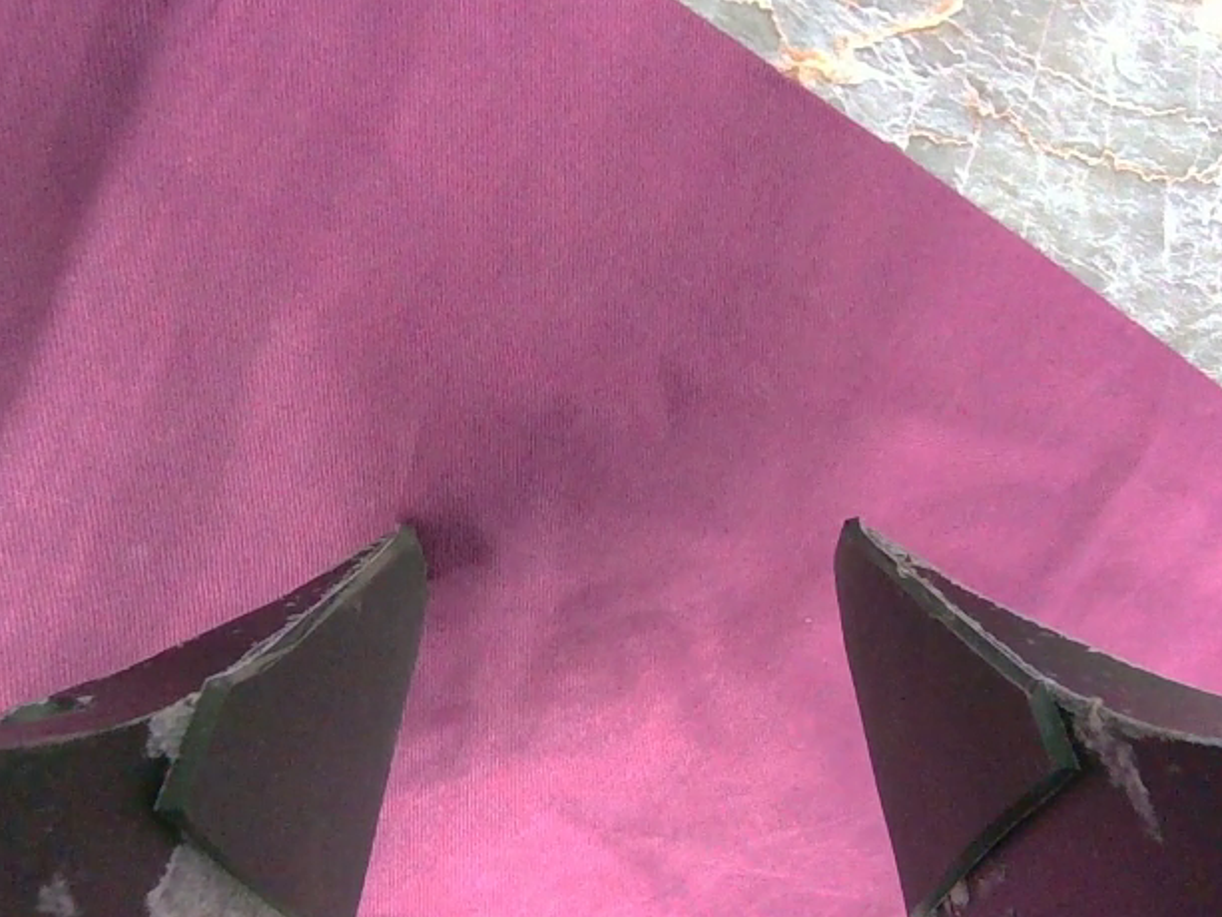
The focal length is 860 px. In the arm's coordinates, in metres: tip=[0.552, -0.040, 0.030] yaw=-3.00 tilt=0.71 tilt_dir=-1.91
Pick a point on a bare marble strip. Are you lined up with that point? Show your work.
Bare marble strip: pixel (1209, 122)
Where the gripper would land, going straight down: (598, 517)
Error right in the picture ~ 0.142 m
Error up in the picture ~ 0.075 m
Picture right, in the arm's axes = (cos(yaw), sin(yaw)) = (cos(-3.00), sin(-3.00)) = (-0.990, -0.141)
Picture up, in the arm's axes = (-sin(yaw), cos(yaw)) = (0.141, -0.990)
Move = error right * picture right + error up * picture up = 0.142 * (-0.990, -0.141) + 0.075 * (0.141, -0.990) = (-0.130, -0.094) m
New position = tip + move = (0.552, -0.040) + (-0.130, -0.094) = (0.422, -0.134) m
Distance to move = sqrt((-0.130)**2 + (-0.094)**2) = 0.160 m
Lined up (within 0.02 m)? 0.160 >= 0.02, so no
